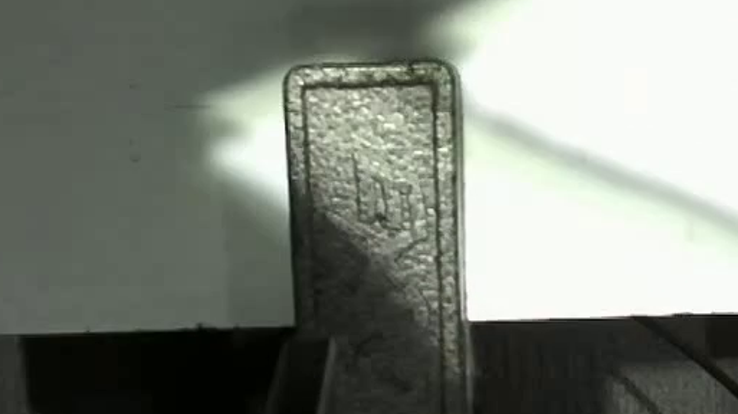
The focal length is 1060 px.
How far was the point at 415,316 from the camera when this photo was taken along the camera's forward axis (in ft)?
1.016

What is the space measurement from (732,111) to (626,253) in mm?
54

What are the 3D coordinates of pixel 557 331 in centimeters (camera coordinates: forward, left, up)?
(115.2, -20.9, -13.8)

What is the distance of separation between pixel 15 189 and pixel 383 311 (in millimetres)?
130

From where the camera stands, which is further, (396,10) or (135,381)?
(135,381)

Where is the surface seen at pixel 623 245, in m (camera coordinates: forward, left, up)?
(0.323, -0.079, -0.012)

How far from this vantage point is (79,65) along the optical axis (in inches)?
13.61

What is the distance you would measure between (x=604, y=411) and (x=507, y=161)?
87.8cm

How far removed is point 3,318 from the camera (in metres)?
0.351

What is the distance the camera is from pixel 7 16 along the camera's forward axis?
348mm

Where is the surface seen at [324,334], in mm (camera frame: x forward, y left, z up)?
(315, 13, -38)

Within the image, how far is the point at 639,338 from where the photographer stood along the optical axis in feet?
3.736

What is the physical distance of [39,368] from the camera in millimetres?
1285

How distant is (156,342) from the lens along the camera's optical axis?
1.256m

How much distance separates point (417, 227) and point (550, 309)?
53 mm

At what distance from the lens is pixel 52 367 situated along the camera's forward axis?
128.2 cm

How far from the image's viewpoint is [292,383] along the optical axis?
0.135 m

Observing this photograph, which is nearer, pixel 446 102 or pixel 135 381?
pixel 446 102

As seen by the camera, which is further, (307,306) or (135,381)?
(135,381)

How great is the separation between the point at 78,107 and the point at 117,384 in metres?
0.974

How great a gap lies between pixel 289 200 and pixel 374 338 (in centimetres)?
4.9
